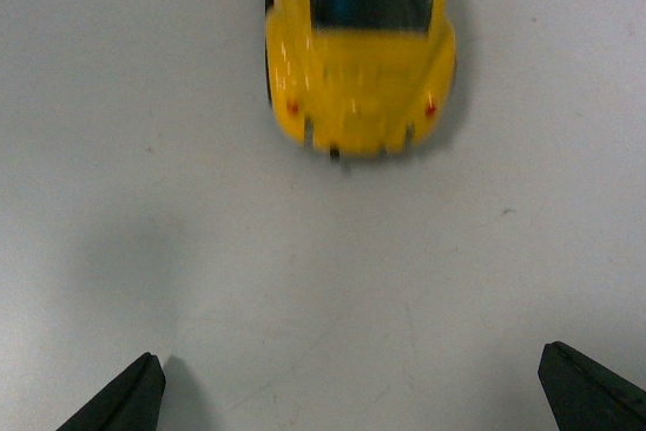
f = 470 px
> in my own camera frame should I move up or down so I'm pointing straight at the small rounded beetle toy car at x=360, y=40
up
